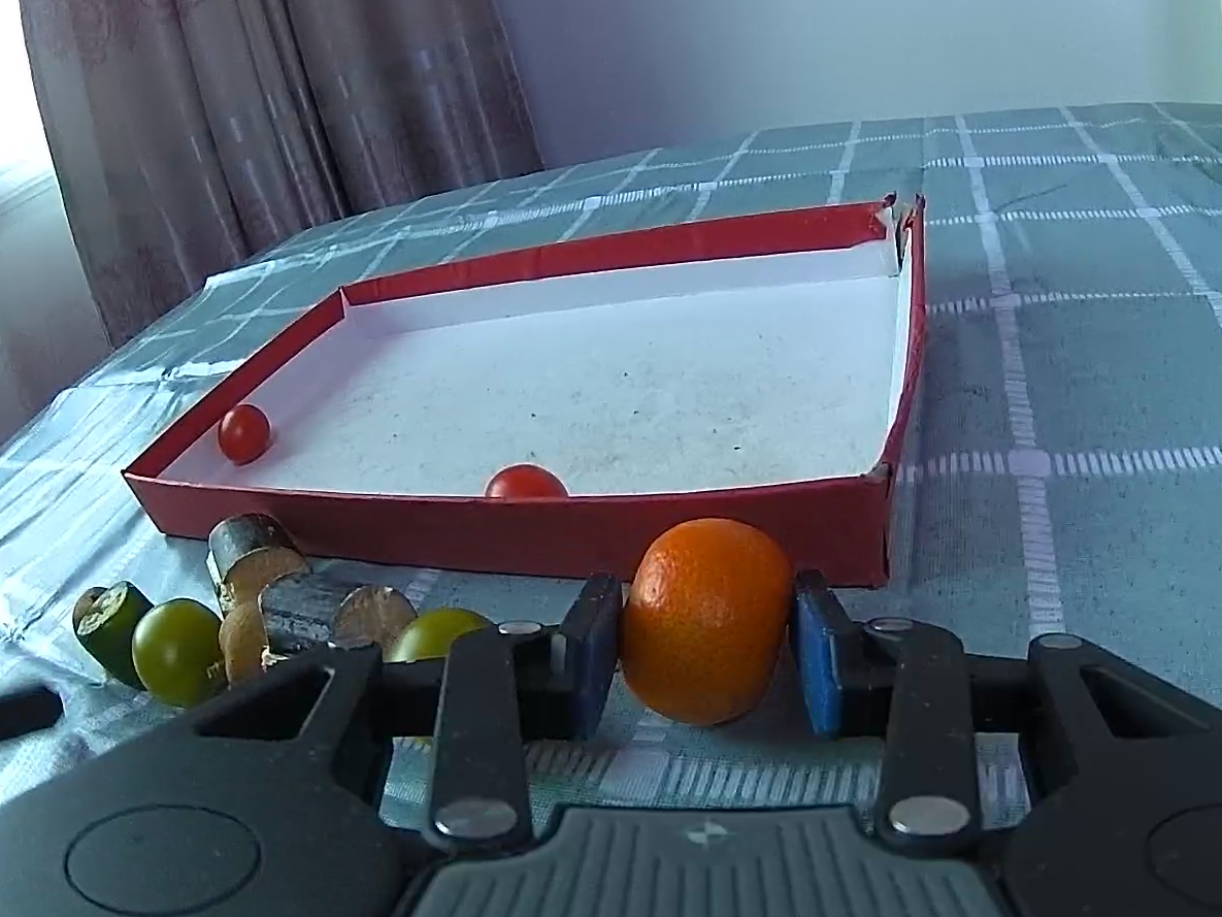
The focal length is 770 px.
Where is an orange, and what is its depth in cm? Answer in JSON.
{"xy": [708, 618], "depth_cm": 12.5}
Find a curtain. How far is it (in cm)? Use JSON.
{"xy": [229, 9], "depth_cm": 83.2}
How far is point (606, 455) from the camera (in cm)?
26.7
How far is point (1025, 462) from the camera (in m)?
0.215
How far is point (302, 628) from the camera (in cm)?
15.0
